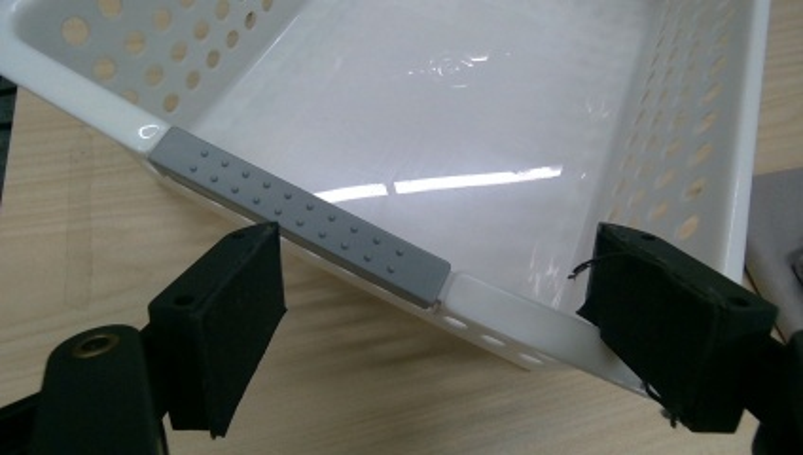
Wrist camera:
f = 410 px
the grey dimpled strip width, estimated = 11 mm.
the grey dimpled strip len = 81 mm.
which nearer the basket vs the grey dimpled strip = The grey dimpled strip.
